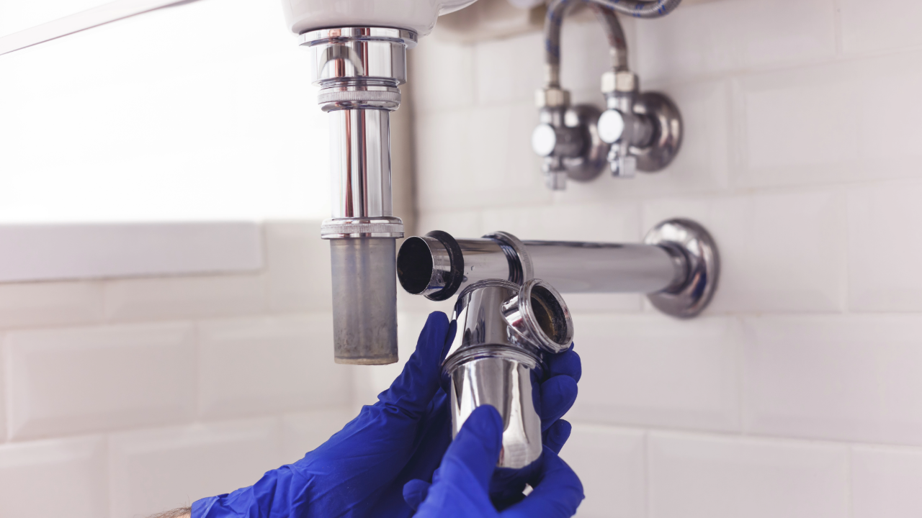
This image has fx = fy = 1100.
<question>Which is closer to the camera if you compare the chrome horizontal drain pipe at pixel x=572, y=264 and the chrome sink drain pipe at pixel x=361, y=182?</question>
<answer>chrome sink drain pipe</answer>
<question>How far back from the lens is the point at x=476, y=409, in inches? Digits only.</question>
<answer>20.5</answer>
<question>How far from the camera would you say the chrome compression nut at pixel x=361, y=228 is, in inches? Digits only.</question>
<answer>21.5</answer>
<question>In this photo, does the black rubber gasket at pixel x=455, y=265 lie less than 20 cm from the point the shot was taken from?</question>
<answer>No</answer>
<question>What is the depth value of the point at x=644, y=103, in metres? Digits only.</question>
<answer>0.796</answer>
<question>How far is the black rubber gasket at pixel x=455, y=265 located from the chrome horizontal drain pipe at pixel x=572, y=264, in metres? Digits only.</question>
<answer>0.103</answer>
